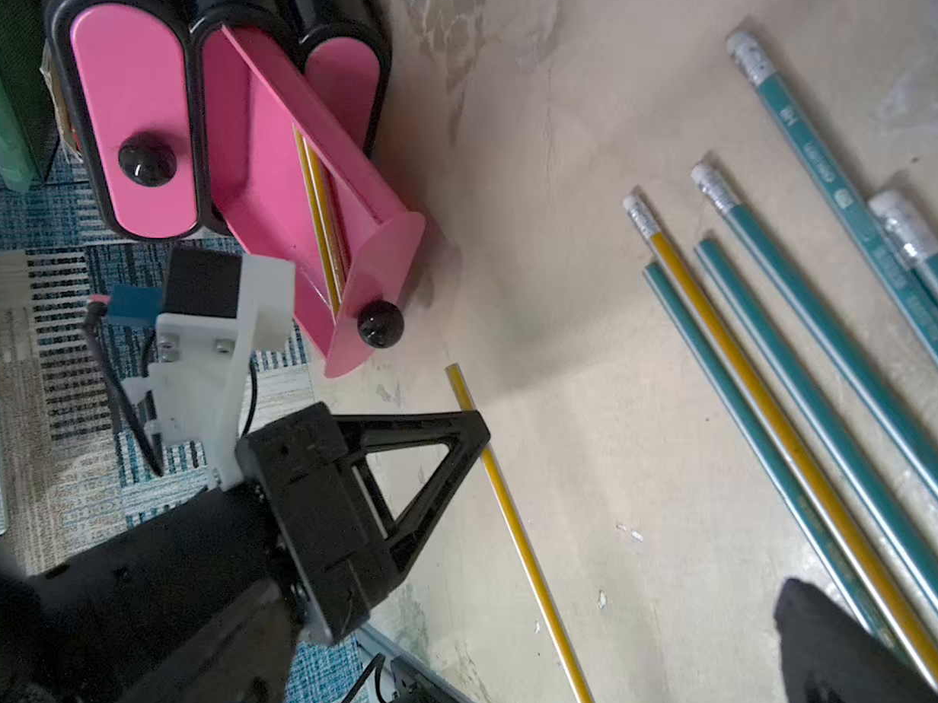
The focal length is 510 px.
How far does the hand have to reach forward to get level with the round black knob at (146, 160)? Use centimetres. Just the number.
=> 26.9
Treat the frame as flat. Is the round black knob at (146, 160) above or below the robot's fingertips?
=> above
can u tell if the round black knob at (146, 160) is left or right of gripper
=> left
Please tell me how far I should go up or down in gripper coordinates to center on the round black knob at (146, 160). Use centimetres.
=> 3.0 up
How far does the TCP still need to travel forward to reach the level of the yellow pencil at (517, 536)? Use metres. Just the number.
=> 0.169
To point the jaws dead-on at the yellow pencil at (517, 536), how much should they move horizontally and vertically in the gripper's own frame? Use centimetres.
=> 1.0 to the left; 16.5 down
